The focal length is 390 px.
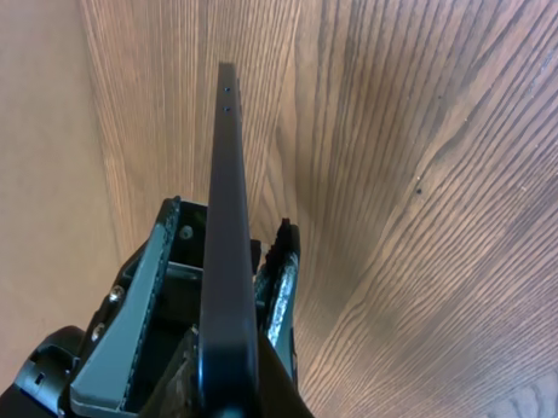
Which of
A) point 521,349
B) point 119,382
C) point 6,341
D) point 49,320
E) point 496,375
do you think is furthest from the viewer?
point 49,320

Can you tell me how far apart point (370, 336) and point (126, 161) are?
0.363 m

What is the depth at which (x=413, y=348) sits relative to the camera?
40.6 centimetres

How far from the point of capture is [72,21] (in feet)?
1.279

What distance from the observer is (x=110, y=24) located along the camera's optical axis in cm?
37.9

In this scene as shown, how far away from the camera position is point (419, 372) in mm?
420

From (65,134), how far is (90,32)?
0.411 ft

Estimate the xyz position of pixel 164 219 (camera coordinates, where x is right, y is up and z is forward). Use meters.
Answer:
(-0.038, -0.003, 0.126)

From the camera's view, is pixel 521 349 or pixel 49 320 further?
pixel 49 320

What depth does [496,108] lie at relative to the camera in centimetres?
25.3

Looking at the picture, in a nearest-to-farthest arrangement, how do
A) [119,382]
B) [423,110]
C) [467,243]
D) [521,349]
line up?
[119,382] < [423,110] < [467,243] < [521,349]

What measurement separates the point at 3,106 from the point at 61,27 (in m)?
0.102

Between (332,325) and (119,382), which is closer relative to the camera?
(119,382)

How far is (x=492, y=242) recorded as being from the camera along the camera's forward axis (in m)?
0.302

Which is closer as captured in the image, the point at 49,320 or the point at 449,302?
the point at 449,302

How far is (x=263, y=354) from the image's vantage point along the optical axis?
0.256 feet

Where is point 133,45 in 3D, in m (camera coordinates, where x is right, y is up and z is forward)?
(-0.146, 0.165, 0.379)

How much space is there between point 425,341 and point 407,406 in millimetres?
120

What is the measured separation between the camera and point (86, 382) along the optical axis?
13.4 centimetres

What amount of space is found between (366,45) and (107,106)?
0.327 metres

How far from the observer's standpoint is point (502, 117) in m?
0.254

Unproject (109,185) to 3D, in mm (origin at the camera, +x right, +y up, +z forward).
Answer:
(-250, 35, 555)

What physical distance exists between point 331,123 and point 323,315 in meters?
0.233
